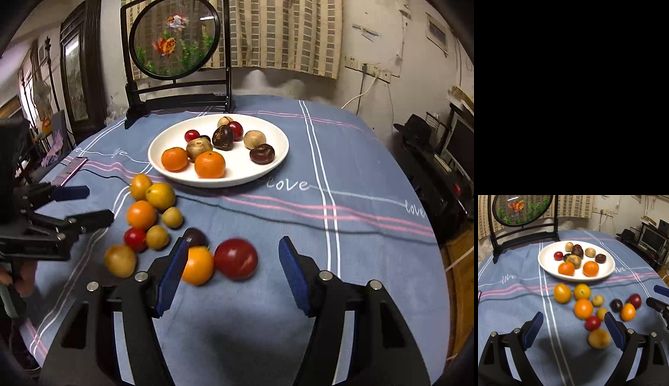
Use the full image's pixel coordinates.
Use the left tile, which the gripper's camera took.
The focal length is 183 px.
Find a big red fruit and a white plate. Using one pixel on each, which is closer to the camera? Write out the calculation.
Big red fruit: at (236, 258), depth ~ 15.3 cm
White plate: at (278, 159), depth ~ 26.1 cm
Depths: 15.3 < 26.1
Answer: big red fruit
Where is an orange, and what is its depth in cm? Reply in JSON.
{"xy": [196, 266], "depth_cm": 15.2}
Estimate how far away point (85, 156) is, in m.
0.374
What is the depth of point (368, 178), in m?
0.257
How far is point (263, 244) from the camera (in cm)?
19.5
